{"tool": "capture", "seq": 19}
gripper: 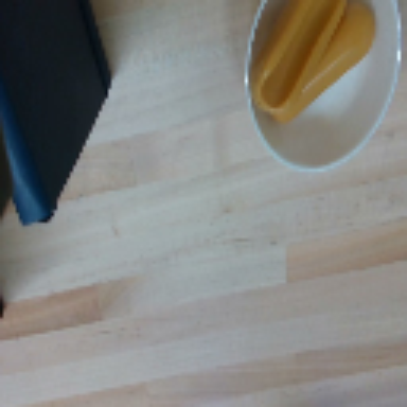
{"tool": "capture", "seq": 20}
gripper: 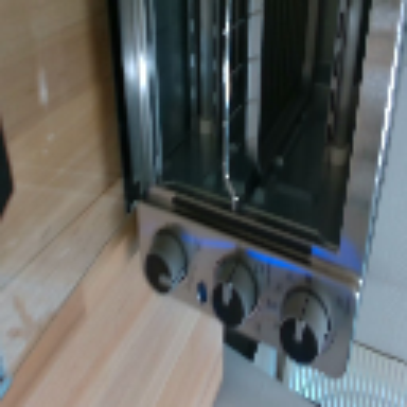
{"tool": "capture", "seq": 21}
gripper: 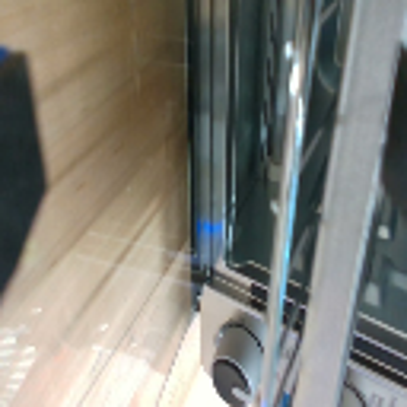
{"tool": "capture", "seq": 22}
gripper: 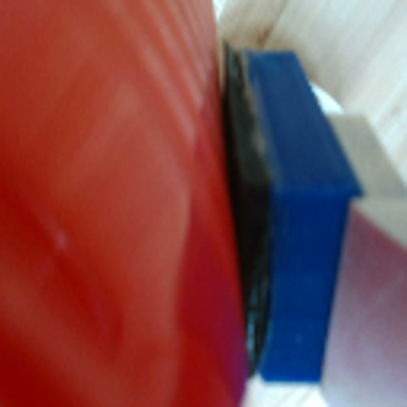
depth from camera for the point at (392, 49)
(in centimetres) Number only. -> 27.9
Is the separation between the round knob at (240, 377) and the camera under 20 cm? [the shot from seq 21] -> No
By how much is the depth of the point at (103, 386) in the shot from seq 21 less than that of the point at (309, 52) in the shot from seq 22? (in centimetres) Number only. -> 6.8
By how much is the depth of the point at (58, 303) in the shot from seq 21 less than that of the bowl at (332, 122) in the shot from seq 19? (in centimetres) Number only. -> 15.5
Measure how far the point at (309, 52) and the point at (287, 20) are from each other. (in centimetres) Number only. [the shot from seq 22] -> 2.4
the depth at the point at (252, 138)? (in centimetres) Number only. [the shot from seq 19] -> 34.6
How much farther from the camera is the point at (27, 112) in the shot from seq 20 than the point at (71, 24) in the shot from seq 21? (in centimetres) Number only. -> 11.0
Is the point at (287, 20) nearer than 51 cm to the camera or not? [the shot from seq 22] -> Yes
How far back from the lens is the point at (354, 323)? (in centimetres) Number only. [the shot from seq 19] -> 42.4
